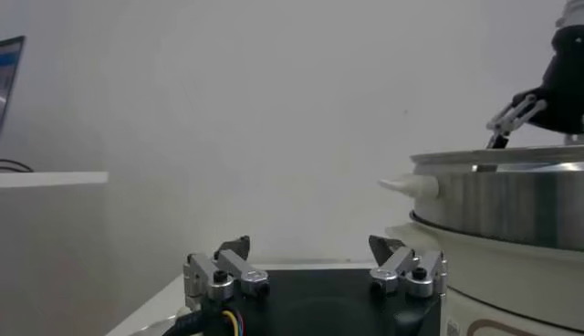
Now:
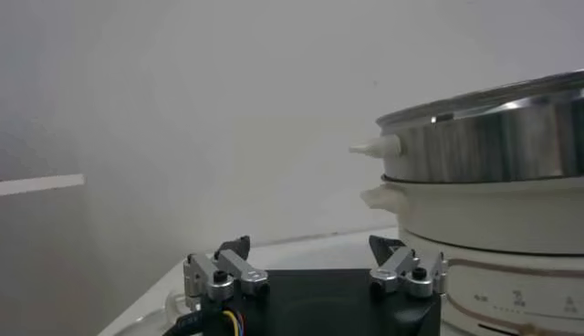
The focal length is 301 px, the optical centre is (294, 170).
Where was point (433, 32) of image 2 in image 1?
[468, 68]
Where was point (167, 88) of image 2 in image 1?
[196, 95]
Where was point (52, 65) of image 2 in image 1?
[90, 61]
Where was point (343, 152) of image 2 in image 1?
[364, 178]
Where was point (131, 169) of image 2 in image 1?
[151, 170]
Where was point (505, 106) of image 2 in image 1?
[561, 166]
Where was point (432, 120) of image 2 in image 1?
[473, 168]
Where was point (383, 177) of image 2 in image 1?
[412, 215]
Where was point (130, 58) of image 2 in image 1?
[164, 63]
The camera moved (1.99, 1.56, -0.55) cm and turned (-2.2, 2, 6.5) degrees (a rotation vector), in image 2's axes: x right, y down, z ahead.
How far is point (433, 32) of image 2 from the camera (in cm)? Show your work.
In image 1: (468, 68)
Lens distortion: small
Corrected for the turn = (468, 68) rotated by (2.2, -2, -6.5) degrees = (444, 39)
Disparity in x = 444 - 433 = 11 px
Pixels from centre = 444 - 294 = 150 px
Depth = (focal length · move right - pixels from centre · move ahead) / disparity = (301 · 1.99 - 150 · (-0.55)) / 11 = (598.99 - (-82.5)) / 11 = 681.49 / 11 = 62.0 cm
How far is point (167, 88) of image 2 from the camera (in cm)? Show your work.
In image 1: (196, 95)
Lens distortion: small
Corrected for the turn = (196, 95) rotated by (2.2, -2, -6.5) degrees = (174, 94)
Disparity in x = 174 - 167 = 7 px, too small to triangulate
Depth by eye ≈ 65.9 cm
